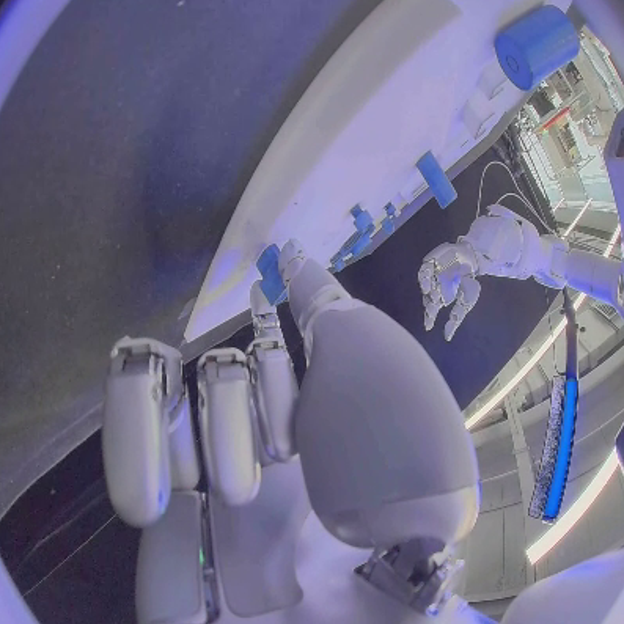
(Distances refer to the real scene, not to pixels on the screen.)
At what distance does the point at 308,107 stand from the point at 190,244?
67mm

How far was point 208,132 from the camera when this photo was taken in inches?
1.99

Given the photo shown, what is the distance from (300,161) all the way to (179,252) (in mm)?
61

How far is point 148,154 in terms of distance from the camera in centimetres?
4.2

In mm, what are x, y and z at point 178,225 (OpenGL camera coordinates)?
(-52, 28, -72)

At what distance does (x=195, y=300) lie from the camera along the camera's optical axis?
131 millimetres

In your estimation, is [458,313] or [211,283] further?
[458,313]

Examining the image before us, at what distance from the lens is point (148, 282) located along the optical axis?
8.0 centimetres

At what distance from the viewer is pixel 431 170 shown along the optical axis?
5.20 inches

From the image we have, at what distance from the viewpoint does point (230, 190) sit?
0.258ft

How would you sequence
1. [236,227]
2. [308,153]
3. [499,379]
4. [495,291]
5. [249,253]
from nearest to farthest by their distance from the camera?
1. [308,153]
2. [236,227]
3. [249,253]
4. [495,291]
5. [499,379]

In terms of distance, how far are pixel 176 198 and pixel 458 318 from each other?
38.9 centimetres

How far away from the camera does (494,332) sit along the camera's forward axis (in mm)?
1079

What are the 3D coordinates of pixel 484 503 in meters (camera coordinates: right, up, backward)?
(2.155, -1.874, -1.644)

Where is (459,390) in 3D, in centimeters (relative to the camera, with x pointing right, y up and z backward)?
(100.3, -41.4, -118.4)

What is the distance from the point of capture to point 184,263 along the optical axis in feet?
0.30

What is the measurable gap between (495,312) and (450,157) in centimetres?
129.3

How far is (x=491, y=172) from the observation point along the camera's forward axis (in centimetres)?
63.7

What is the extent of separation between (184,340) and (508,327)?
5.522ft

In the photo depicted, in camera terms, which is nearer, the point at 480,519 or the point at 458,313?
the point at 458,313

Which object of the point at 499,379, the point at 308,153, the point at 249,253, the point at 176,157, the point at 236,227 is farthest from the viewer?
the point at 499,379

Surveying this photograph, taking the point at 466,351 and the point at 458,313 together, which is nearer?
the point at 458,313

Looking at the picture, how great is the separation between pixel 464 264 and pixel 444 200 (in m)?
0.25
